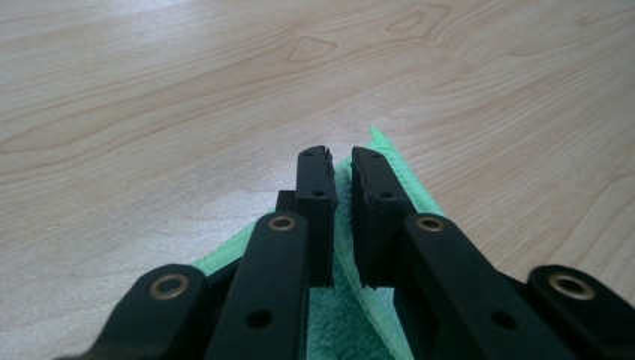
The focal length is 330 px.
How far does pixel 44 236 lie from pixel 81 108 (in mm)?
52

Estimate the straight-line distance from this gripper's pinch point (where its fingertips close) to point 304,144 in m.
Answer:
0.043

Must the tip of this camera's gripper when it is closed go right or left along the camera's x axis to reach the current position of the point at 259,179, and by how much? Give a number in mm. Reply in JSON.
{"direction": "left", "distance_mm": 29}

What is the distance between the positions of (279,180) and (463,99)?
120 millimetres

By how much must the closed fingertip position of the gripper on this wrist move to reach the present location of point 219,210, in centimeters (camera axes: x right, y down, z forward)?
(-4.3, 1.6, 1.9)

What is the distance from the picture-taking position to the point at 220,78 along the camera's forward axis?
0.151 m

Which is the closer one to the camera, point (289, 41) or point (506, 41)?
point (289, 41)

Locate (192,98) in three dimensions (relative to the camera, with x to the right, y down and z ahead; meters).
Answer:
(-0.055, -0.036, 0.143)

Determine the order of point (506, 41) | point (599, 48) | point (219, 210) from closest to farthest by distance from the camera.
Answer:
point (219, 210), point (506, 41), point (599, 48)

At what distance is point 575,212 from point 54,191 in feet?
0.785

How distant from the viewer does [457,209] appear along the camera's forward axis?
0.154m

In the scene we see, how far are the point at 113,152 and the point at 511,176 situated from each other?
7.40 inches

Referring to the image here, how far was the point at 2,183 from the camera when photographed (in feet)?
0.367

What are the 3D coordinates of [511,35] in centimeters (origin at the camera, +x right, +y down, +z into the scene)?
(13.4, -10.0, 22.3)

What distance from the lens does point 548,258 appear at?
0.513ft

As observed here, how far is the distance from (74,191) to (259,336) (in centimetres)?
10.6

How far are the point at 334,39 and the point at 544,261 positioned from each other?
6.12 inches

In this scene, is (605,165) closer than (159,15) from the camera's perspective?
No

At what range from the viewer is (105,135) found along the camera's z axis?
12.7cm

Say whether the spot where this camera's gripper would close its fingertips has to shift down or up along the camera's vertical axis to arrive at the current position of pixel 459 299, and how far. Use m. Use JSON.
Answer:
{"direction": "down", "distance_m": 0.025}

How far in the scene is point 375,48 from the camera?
0.604ft

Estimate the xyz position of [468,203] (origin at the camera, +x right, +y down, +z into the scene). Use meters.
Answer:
(0.073, 0.011, 0.157)

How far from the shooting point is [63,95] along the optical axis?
13.0 cm

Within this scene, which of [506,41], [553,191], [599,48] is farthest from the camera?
[599,48]

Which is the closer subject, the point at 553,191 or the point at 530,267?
the point at 530,267

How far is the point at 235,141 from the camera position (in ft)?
0.459

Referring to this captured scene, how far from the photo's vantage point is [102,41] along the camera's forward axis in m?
0.144
